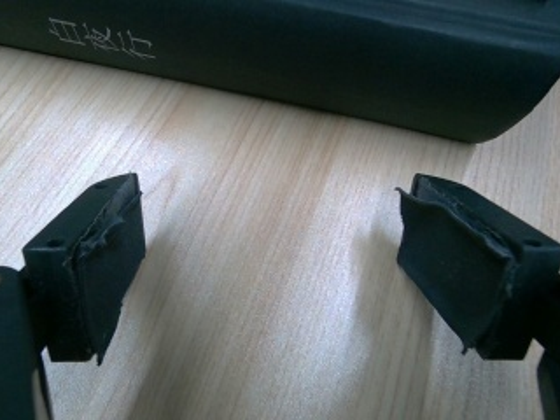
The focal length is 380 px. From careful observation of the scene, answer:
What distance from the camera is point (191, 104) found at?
0.123 meters

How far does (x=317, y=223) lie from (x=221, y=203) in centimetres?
2.8

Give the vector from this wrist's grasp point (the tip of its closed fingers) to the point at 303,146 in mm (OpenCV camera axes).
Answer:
(12, -15, 12)

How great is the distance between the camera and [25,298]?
55mm

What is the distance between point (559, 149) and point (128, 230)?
0.132 metres

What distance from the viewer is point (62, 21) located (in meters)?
0.105

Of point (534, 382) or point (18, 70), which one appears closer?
point (534, 382)

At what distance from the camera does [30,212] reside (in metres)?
0.102

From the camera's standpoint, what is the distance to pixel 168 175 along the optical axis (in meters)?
0.111

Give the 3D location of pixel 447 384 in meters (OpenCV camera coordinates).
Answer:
(0.040, 0.042, 0.093)

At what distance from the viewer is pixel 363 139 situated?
123 millimetres

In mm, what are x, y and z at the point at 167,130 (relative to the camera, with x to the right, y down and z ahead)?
(-36, -25, 118)

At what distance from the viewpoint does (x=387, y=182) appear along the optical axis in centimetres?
11.6

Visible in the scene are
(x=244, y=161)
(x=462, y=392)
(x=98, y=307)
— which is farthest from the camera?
(x=244, y=161)

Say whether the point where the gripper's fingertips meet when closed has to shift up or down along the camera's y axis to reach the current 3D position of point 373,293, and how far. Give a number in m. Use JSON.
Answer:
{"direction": "down", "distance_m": 0.026}

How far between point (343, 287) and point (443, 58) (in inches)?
2.44

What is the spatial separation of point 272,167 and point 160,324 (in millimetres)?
55

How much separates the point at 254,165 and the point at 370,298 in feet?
0.164

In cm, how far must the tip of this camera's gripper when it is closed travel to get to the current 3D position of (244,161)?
1.4

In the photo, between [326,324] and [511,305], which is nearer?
[511,305]

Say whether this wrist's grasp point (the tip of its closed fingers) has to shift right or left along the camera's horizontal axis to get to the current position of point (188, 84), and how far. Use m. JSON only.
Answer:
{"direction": "left", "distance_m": 0.027}

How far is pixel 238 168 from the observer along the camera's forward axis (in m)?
0.114

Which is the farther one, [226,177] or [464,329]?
[226,177]

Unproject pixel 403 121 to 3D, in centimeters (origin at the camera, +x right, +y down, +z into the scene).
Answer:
(3.7, -2.7, 11.8)

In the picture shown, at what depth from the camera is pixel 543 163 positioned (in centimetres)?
12.4

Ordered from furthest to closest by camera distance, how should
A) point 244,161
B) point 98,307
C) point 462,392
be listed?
point 244,161
point 462,392
point 98,307

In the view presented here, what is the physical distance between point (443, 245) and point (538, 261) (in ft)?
0.059
